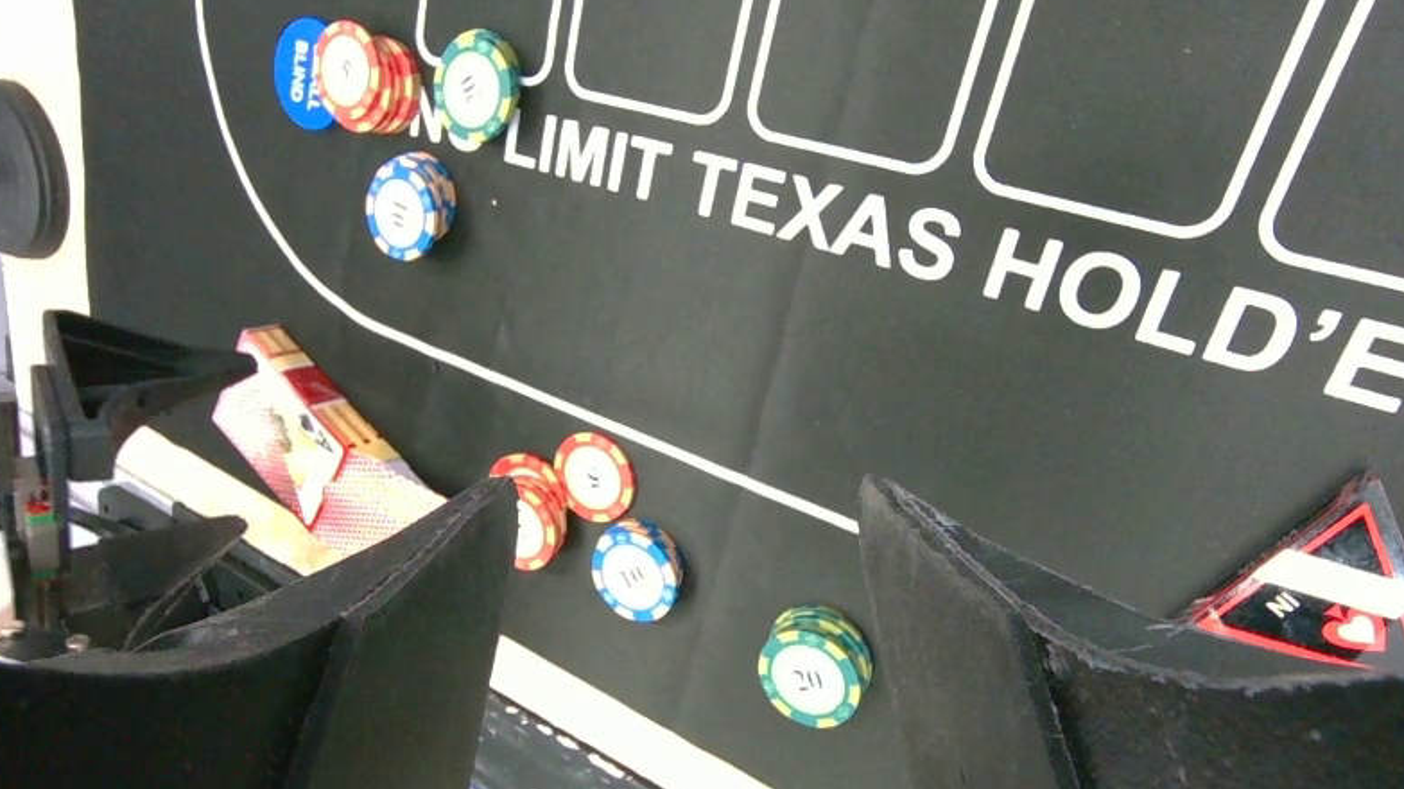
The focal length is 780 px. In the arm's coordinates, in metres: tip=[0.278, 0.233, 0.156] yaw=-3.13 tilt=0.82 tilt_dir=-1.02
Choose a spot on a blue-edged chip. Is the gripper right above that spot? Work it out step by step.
Blue-edged chip: at (409, 205)
Going straight down, the gripper lands at: (879, 423)
Gap right in the picture ~ -0.195 m
Gap up in the picture ~ 0.081 m
Picture right, in the arm's axes = (cos(yaw), sin(yaw)) = (cos(-3.13), sin(-3.13)) = (-1.000, -0.012)
Picture up, in the arm's axes = (-sin(yaw), cos(yaw)) = (0.012, -1.000)
Move = gap right * picture right + gap up * picture up = -0.195 * (-1.000, -0.012) + 0.081 * (0.012, -1.000) = (0.196, -0.079) m
Goal = tip + move = (0.278, 0.233) + (0.196, -0.079) = (0.474, 0.154) m
Length of the move = sqrt(0.196**2 + (-0.079)**2) = 0.211 m
Lined up (within 0.02 m)? 0.211 >= 0.02, so no
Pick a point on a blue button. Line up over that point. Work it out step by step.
Blue button: at (298, 65)
Going straight down, the gripper lands at: (879, 423)
Gap right in the picture ~ -0.270 m
Gap up in the picture ~ 0.150 m
Picture right, in the arm's axes = (cos(yaw), sin(yaw)) = (cos(-3.13), sin(-3.13)) = (-1.000, -0.012)
Picture up, in the arm's axes = (-sin(yaw), cos(yaw)) = (0.012, -1.000)
Move = gap right * picture right + gap up * picture up = -0.270 * (-1.000, -0.012) + 0.150 * (0.012, -1.000) = (0.272, -0.147) m
Goal = tip + move = (0.278, 0.233) + (0.272, -0.147) = (0.550, 0.086) m
Length of the move = sqrt(0.272**2 + (-0.147)**2) = 0.309 m
Lined up before the move (within 0.02 m)? 0.309 >= 0.02, so no
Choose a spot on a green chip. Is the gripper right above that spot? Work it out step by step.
Green chip: at (477, 86)
Going straight down, the gripper lands at: (879, 423)
Gap right in the picture ~ -0.156 m
Gap up in the picture ~ 0.125 m
Picture right, in the arm's axes = (cos(yaw), sin(yaw)) = (cos(-3.13), sin(-3.13)) = (-1.000, -0.012)
Picture up, in the arm's axes = (-sin(yaw), cos(yaw)) = (0.012, -1.000)
Move = gap right * picture right + gap up * picture up = -0.156 * (-1.000, -0.012) + 0.125 * (0.012, -1.000) = (0.158, -0.123) m
Goal = tip + move = (0.278, 0.233) + (0.158, -0.123) = (0.436, 0.110) m
Length of the move = sqrt(0.158**2 + (-0.123)**2) = 0.200 m
Lined up (within 0.02 m)? 0.200 >= 0.02, so no
